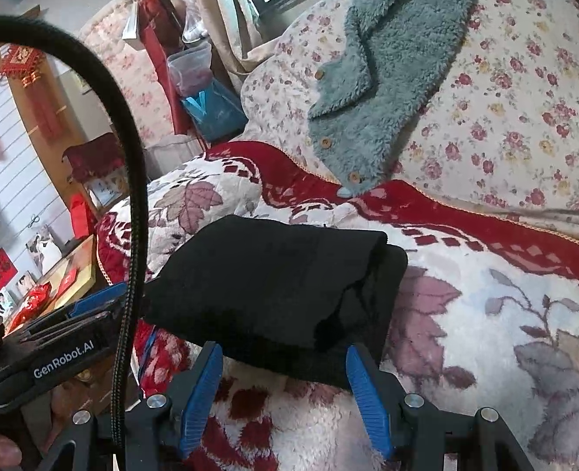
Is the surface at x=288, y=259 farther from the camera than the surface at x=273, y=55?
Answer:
no
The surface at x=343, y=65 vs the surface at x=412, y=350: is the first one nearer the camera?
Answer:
no
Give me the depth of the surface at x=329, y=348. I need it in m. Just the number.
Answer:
0.163
